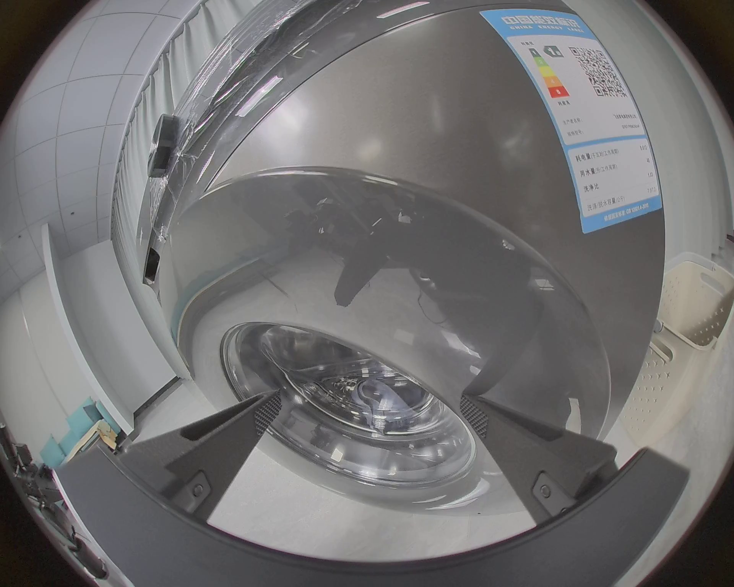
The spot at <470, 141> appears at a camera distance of 6 centimeters.
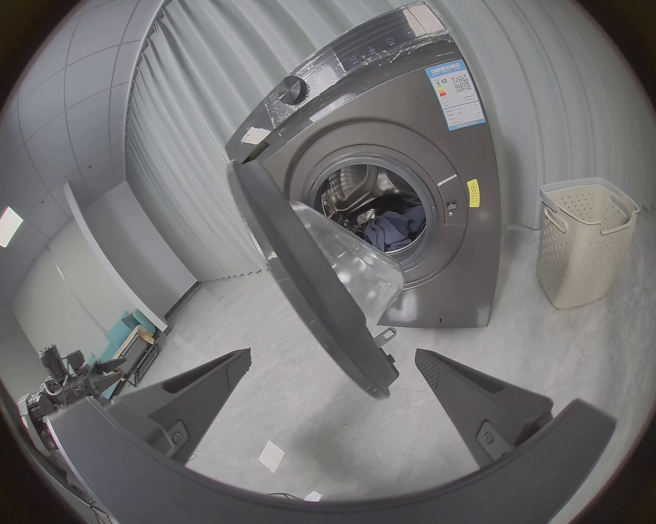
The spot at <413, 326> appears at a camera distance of 60 centimeters.
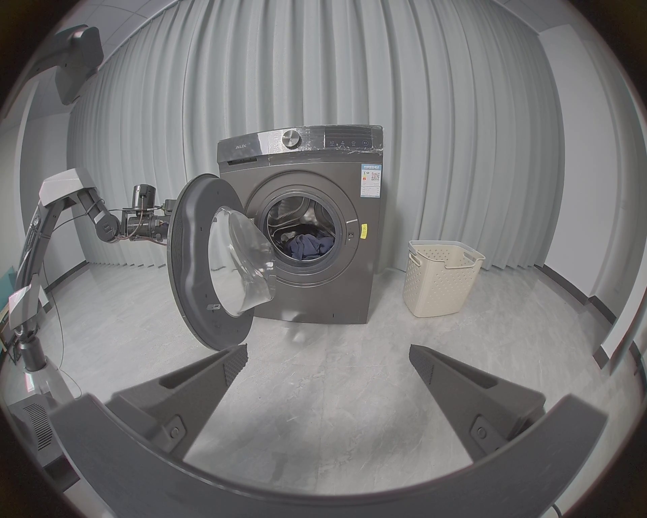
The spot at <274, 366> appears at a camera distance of 63 centimeters.
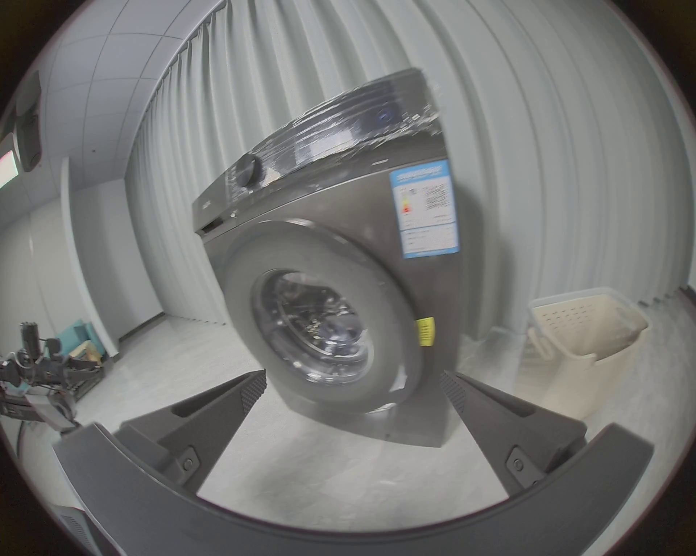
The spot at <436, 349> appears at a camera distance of 28 centimeters.
